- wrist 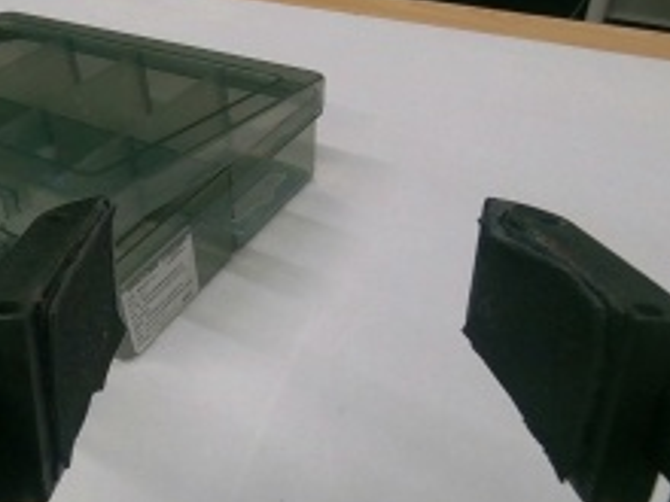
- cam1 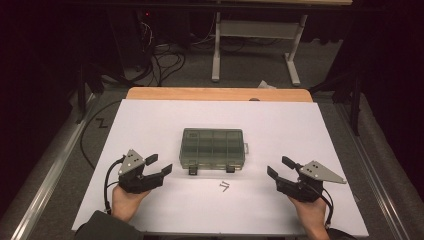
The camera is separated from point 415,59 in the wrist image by 15.5 in.
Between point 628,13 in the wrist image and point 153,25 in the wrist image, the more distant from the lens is point 628,13 in the wrist image.
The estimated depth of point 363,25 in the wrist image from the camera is 17.1 in.
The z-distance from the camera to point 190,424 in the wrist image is 7.7 in.
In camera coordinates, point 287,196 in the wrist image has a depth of 10.9 in.
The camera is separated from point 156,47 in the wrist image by 11.9 in.
